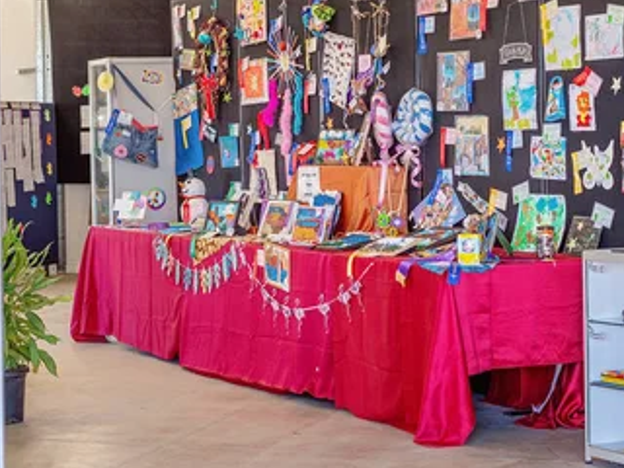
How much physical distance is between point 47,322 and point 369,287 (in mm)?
5124

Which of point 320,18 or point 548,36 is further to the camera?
point 320,18

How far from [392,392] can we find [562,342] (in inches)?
35.0

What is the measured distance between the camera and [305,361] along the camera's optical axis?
25.7 ft

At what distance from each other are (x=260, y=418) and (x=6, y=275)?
1.55 meters

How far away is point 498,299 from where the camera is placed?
6.64m

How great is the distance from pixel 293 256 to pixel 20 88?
860 centimetres

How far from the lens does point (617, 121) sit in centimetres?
688

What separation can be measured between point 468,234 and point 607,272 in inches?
27.3

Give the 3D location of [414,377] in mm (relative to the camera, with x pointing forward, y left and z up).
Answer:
(6892, -499, -701)

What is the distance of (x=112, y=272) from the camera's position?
33.0 ft

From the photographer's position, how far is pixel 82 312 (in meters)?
10.4

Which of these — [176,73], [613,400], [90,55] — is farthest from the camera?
[90,55]

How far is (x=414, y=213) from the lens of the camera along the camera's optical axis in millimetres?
7952

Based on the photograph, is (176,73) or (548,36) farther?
(176,73)

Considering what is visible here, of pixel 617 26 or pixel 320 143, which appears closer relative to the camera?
pixel 617 26

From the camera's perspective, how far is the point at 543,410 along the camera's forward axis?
7.24 m

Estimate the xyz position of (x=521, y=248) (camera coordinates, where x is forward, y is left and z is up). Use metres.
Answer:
(7.27, -1.08, -0.07)

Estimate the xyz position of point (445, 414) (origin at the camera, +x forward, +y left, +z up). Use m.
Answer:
(6.67, -0.63, -0.85)

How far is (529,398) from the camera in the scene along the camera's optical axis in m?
7.49

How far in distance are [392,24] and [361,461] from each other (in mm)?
2857

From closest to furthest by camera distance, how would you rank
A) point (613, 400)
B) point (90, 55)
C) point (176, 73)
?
point (613, 400) < point (176, 73) < point (90, 55)

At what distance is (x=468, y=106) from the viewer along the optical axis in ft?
25.1
